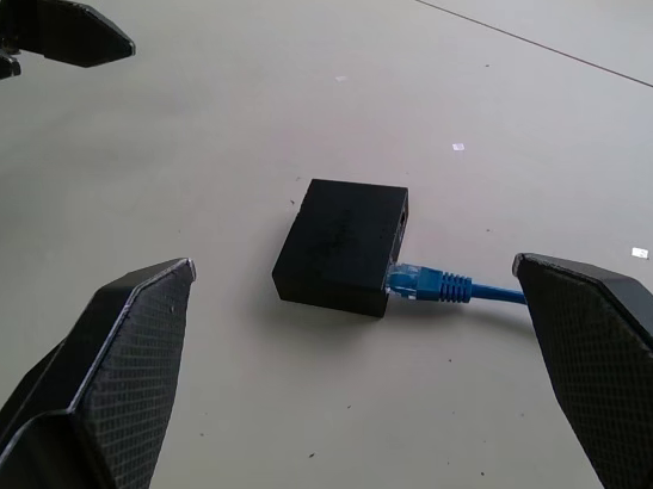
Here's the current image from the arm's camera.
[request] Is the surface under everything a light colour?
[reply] Yes, the surface is a pale greyish white.
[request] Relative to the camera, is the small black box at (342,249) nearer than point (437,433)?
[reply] no
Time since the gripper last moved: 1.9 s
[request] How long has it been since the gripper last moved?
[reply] It has been 1.9 seconds since the gripper last moved.
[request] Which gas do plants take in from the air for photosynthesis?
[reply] Carbon dioxide
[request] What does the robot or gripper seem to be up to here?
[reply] Handling a network cable connection
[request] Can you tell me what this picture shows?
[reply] Dark gripper fingers frame a small black box with a blue network cable plugged into its side, resting on a pale, speckled surface.
